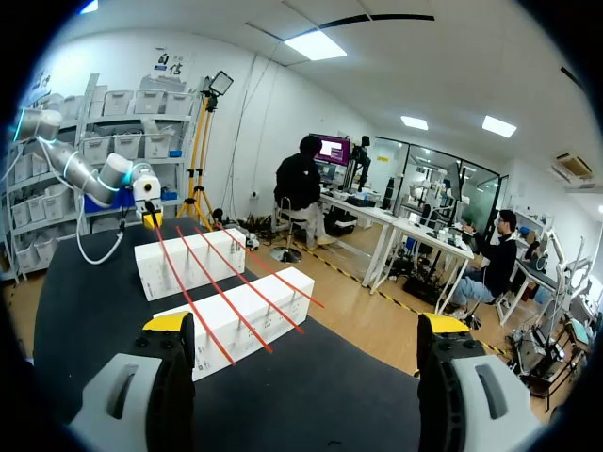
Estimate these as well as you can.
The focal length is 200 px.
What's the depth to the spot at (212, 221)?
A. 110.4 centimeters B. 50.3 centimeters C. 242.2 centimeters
C.
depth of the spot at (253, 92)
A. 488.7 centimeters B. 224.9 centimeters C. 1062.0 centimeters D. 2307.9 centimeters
B.
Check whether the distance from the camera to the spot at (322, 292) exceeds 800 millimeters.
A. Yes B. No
A.
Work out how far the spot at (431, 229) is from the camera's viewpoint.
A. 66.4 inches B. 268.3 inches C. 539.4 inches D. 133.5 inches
A.
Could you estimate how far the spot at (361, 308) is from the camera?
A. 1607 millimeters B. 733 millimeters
A.
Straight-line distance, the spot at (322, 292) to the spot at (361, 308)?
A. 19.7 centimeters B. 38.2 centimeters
B.
